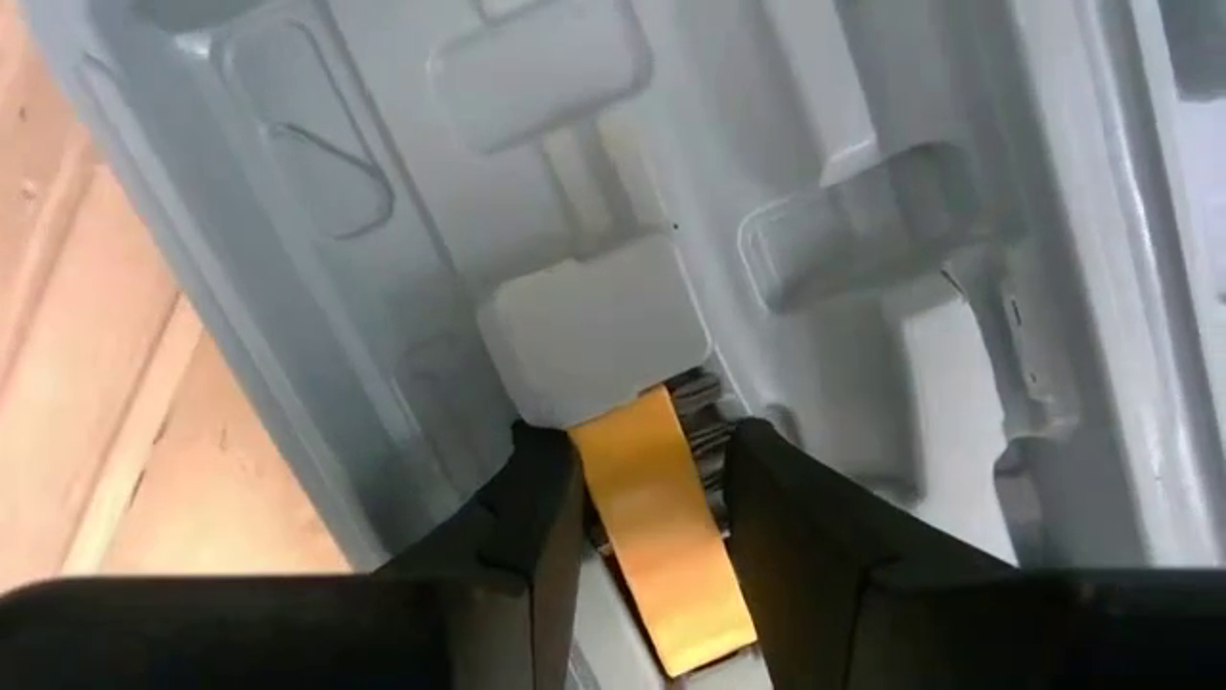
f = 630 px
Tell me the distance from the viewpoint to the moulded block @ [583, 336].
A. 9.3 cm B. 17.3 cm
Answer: A
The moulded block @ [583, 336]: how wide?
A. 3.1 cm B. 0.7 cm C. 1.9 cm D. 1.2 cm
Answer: A
